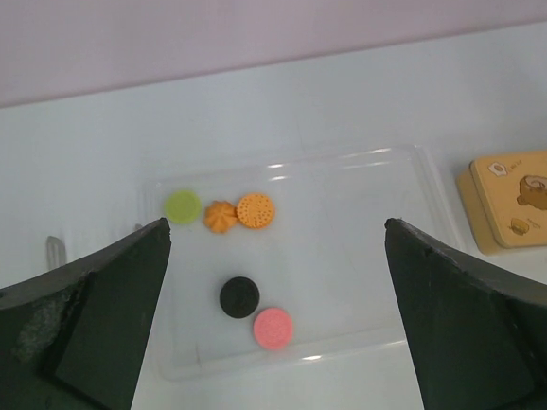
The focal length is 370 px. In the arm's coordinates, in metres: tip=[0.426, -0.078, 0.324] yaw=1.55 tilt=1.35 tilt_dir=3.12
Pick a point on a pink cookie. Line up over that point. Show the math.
Pink cookie: pixel (273, 329)
Where the gripper would land: (275, 321)
Offset right in the image ≈ -0.002 m
Offset up in the image ≈ -0.008 m
Image right, in the arm's axes = (cos(yaw), sin(yaw)) = (cos(1.55), sin(1.55)) = (0.021, 1.000)
Image up, in the arm's axes = (-sin(yaw), cos(yaw)) = (-1.000, 0.021)
Move = offset right × image right + offset up × image up = -0.002 × (0.021, 1.000) + (-0.008) × (-1.000, 0.021) = (0.008, -0.002) m
Goal = tip + move = (0.426, -0.078) + (0.008, -0.002) = (0.434, -0.080) m
Length of the move = √(0.008² + (-0.002)²) = 0.008 m
Lined up before moving (within 0.02 m)? 0.008 < 0.02, so yes
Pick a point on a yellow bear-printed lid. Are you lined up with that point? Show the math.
Yellow bear-printed lid: pixel (528, 191)
Where the gripper would land: (275, 321)
Offset right in the image ≈ 0.306 m
Offset up in the image ≈ 0.142 m
Image right, in the arm's axes = (cos(yaw), sin(yaw)) = (cos(1.55), sin(1.55)) = (0.021, 1.000)
Image up, in the arm's axes = (-sin(yaw), cos(yaw)) = (-1.000, 0.021)
Move = offset right × image right + offset up × image up = 0.306 × (0.021, 1.000) + 0.142 × (-1.000, 0.021) = (-0.136, 0.309) m
Goal = tip + move = (0.426, -0.078) + (-0.136, 0.309) = (0.290, 0.231) m
Length of the move = √((-0.136)² + 0.309²) = 0.338 m
Lined up (within 0.02 m)? 0.338 ≥ 0.02, so no
